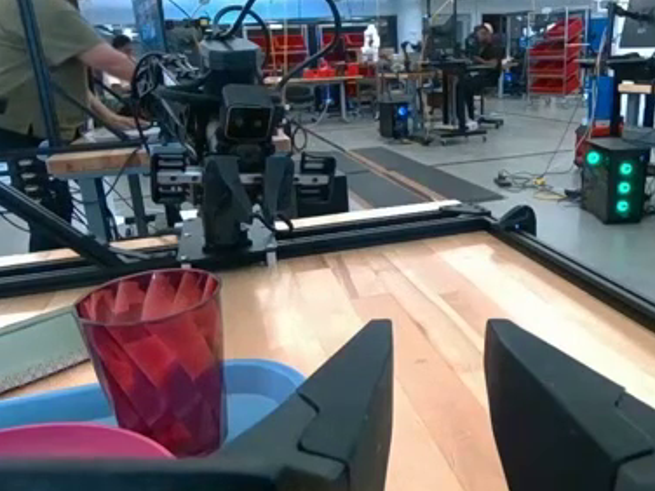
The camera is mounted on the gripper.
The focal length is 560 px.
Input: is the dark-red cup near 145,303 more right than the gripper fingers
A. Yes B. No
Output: B. No
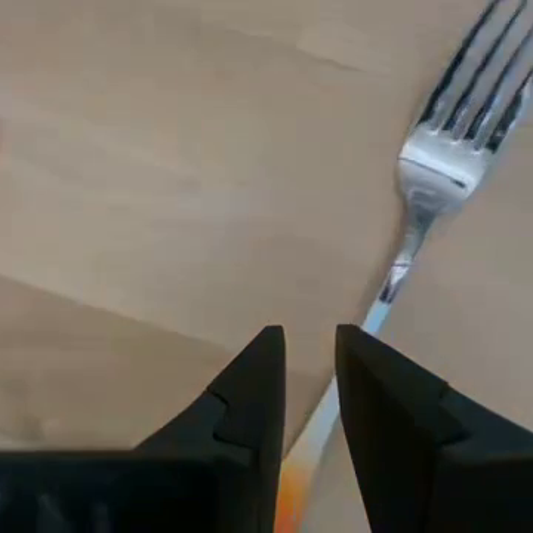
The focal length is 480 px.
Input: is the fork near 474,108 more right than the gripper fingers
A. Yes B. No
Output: A. Yes
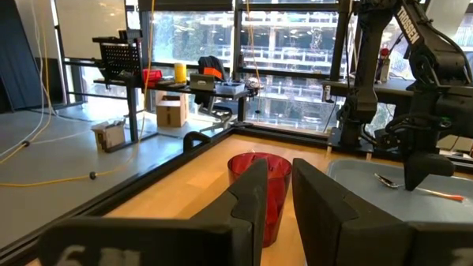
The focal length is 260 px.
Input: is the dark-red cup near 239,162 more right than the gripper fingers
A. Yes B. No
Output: B. No
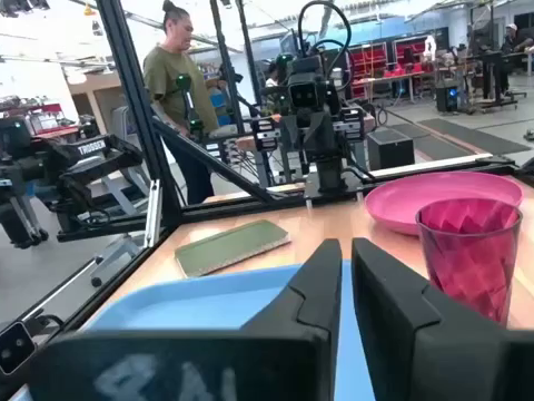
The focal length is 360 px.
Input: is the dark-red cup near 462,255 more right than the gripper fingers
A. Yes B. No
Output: A. Yes
